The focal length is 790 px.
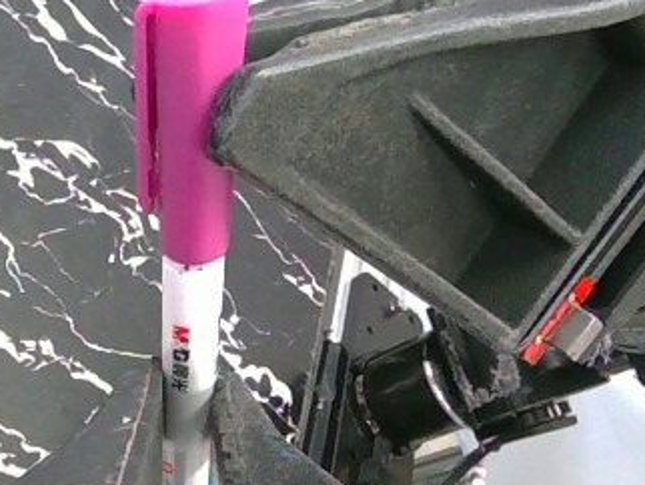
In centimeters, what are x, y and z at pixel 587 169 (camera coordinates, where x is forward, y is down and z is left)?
(15.5, -1.3, -4.8)

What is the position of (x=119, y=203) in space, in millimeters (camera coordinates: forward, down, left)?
(432, -22, 113)

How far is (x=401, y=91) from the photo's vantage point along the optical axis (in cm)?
12.3

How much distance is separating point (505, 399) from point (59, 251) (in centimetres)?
24.5

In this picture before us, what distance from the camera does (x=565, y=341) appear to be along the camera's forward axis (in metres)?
0.16

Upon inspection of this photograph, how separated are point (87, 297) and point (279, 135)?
0.30 meters

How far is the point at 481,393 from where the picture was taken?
43.0cm

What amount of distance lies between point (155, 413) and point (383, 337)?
0.44 metres

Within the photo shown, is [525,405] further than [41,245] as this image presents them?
Yes

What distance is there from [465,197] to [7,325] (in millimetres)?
262

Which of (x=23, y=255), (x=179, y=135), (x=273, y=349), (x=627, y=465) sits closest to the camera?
(x=179, y=135)

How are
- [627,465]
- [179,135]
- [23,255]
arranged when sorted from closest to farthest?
[179,135]
[23,255]
[627,465]

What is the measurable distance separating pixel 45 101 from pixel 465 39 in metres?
0.35

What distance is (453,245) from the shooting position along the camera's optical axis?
15.0 centimetres

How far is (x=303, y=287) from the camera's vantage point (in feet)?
1.71

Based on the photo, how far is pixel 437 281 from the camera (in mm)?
137

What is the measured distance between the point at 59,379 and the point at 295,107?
0.918 ft

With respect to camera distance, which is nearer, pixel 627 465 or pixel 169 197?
pixel 169 197

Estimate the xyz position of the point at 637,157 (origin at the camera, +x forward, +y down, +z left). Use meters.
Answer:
(0.153, -0.015, -0.056)

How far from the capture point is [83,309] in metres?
0.38

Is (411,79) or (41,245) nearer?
(411,79)

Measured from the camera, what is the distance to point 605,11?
0.444ft

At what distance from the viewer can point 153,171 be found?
111 mm
